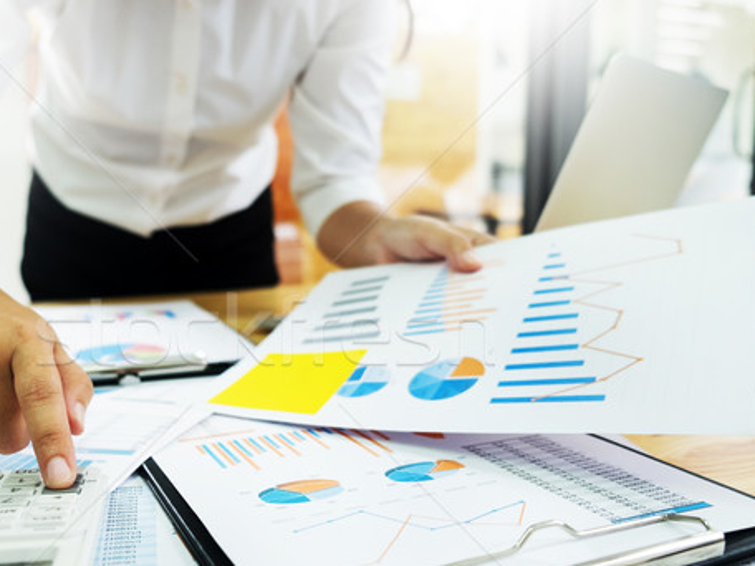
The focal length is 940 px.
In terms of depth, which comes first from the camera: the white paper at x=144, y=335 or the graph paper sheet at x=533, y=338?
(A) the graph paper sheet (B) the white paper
A
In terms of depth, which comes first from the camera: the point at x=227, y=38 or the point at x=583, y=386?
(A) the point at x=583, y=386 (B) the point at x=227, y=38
A
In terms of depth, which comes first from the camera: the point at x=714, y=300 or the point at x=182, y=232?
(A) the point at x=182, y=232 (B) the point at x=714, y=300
B
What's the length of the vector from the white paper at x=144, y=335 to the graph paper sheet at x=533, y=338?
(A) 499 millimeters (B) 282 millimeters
B
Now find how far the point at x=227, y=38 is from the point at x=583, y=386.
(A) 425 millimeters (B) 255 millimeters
A
